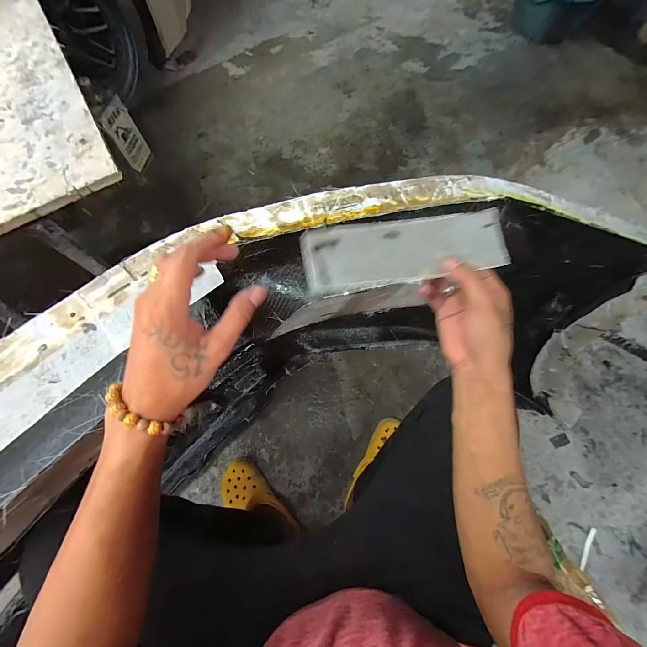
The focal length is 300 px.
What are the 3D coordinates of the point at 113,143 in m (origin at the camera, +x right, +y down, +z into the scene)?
(-0.723, -0.619, 1.019)

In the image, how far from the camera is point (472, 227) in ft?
1.08

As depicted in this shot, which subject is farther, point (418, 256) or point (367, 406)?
point (367, 406)

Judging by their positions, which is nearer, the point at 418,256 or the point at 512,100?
the point at 418,256

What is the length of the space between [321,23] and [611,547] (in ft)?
7.68

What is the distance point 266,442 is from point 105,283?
0.59 metres

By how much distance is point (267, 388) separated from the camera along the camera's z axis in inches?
31.51

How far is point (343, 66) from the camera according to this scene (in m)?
1.38

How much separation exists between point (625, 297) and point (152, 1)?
5.683 ft

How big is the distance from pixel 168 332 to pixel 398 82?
5.254ft

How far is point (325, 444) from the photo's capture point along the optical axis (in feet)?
2.61

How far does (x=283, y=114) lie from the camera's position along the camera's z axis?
1.28 m

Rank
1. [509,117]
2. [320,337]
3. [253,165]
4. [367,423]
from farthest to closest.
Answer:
1. [509,117]
2. [253,165]
3. [367,423]
4. [320,337]

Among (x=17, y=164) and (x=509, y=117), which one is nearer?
(x=17, y=164)

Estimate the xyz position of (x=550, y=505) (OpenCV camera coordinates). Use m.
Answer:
(0.549, 0.441, 0.717)

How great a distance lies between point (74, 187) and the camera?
0.35m

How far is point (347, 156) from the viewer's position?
1180mm

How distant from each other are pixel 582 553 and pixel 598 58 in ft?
6.53

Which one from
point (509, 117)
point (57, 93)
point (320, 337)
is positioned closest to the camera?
point (57, 93)

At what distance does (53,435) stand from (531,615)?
0.49 metres

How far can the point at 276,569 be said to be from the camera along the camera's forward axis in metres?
0.60

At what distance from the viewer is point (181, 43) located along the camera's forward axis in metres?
1.33

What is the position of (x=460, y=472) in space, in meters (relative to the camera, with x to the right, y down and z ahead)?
(0.154, 0.168, 0.335)
